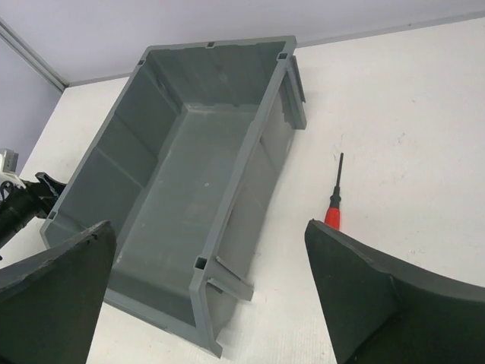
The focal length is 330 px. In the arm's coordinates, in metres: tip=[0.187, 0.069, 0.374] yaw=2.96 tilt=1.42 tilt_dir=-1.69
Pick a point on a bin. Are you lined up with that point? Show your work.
Bin: at (237, 186)
Spot straight below the gripper: (313, 325)
Error right in the image ≈ -0.049 m
Error up in the image ≈ 0.139 m
Image right, in the arm's axes = (cos(yaw), sin(yaw)) = (cos(2.96), sin(2.96)) = (-0.984, 0.181)
Image up, in the arm's axes = (-sin(yaw), cos(yaw)) = (-0.181, -0.984)
Move = error right * image right + error up * image up = -0.049 * (-0.984, 0.181) + 0.139 * (-0.181, -0.984) = (0.023, -0.146) m
Goal = tip + move = (0.187, 0.069) + (0.023, -0.146) = (0.210, -0.077) m
Length of the move = sqrt(0.023^2 + (-0.146)^2) = 0.148 m
Lined up (within 0.02 m)? 0.148 >= 0.02, so no
